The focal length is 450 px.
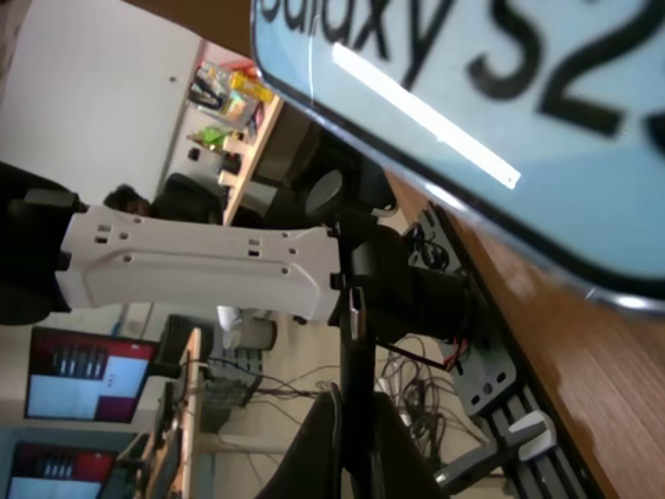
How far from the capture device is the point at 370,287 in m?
0.348

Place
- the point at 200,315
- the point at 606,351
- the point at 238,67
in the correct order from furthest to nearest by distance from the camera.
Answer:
the point at 200,315
the point at 238,67
the point at 606,351

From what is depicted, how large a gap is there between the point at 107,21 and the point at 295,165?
3.673ft

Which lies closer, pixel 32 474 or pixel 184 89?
pixel 32 474

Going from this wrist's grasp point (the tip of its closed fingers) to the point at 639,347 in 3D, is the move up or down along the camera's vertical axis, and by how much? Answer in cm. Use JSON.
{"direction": "down", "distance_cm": 3.2}

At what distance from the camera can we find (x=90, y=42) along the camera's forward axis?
213.0cm

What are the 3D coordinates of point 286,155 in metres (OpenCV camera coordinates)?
(-0.264, -0.542, 2.626)

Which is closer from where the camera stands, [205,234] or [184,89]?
[205,234]

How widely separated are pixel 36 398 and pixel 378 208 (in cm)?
132.1

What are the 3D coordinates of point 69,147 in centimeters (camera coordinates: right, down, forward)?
(-136.0, -52.9, 239.1)

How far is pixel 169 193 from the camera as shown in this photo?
2534mm

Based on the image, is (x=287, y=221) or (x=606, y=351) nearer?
(x=606, y=351)

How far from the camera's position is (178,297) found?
0.339 meters

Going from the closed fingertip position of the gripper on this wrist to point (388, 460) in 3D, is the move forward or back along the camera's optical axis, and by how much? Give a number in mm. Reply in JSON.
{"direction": "back", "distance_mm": 31}

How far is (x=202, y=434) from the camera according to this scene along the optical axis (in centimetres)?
141.7

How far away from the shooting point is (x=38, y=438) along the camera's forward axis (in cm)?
173.9

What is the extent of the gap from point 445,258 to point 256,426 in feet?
9.077

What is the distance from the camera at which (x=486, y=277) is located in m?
0.442

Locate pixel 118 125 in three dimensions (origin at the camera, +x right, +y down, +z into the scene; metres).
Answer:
(-1.105, -0.643, 2.376)

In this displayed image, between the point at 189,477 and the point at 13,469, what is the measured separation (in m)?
0.918

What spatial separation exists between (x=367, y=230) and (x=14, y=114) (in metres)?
2.522

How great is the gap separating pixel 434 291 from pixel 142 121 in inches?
93.62

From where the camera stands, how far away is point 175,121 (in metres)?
2.425

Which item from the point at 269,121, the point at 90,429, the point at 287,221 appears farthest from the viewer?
the point at 287,221

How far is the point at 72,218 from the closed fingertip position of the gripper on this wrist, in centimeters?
29.1

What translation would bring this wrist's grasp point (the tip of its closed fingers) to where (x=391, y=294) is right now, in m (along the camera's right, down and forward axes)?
(0.043, 0.002, 0.266)

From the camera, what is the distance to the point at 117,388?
1.567 meters
